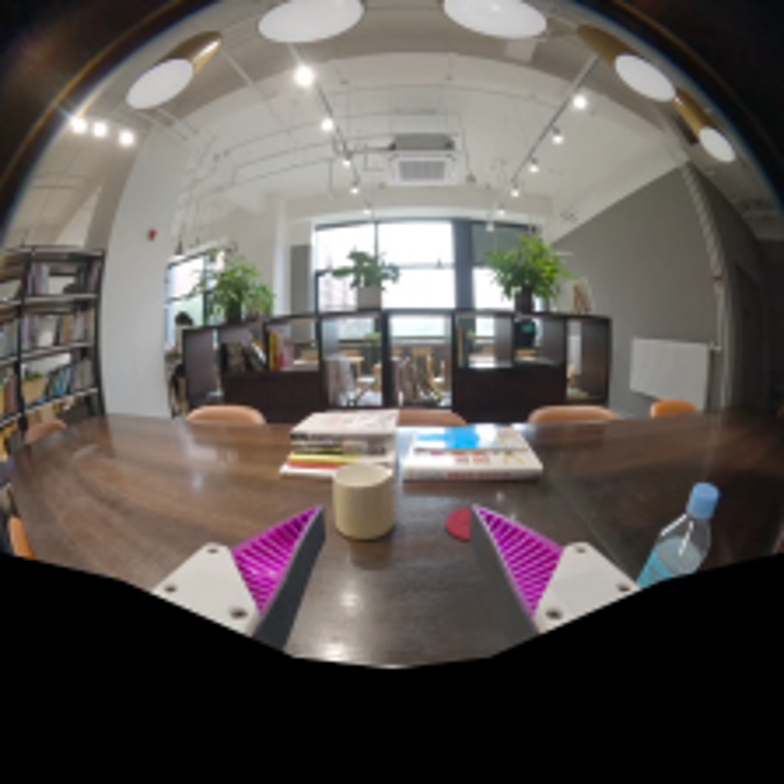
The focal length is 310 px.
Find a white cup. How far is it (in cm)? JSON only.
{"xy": [362, 495], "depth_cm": 38.4}
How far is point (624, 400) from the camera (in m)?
3.446
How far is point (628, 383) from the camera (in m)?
3.343
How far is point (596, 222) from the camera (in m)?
3.498
